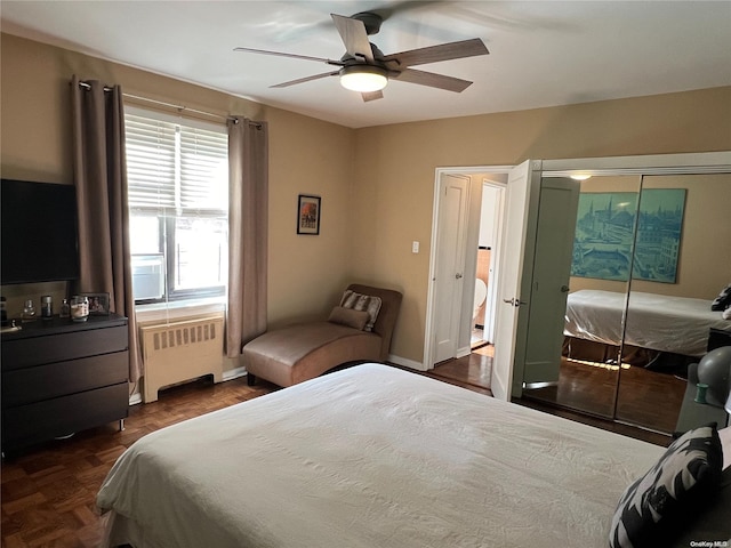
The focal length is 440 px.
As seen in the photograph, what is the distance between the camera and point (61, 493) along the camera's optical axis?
91.6 inches

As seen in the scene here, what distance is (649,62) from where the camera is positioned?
2621mm

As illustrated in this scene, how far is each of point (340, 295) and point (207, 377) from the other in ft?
5.68

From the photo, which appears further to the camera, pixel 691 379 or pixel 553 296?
pixel 553 296

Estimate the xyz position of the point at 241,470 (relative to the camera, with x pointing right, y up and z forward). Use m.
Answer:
(-0.43, -0.69, 1.53)

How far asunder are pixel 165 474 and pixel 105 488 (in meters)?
0.40

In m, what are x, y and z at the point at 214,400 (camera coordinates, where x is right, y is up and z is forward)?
(-1.25, -1.04, 3.62)

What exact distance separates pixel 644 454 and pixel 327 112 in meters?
3.70

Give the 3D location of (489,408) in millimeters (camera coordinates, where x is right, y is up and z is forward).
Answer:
(619, -671, 2197)

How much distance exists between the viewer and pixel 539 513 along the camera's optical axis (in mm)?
1398

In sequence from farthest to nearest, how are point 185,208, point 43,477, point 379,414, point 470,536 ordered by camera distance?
point 185,208
point 43,477
point 379,414
point 470,536

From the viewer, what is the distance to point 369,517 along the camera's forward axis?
1341 mm

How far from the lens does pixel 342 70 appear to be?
220 cm

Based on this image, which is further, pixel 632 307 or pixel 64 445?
pixel 632 307

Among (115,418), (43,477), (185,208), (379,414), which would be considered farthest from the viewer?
(185,208)

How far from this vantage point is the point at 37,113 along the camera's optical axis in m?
2.78

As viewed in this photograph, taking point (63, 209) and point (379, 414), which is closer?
point (379, 414)

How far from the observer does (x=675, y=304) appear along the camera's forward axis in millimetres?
3209

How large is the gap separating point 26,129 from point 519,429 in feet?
10.9

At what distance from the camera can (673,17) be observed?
2.07 meters

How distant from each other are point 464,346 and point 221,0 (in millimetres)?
4253

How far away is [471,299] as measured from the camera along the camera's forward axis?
17.0 ft

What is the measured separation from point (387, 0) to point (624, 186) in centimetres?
232
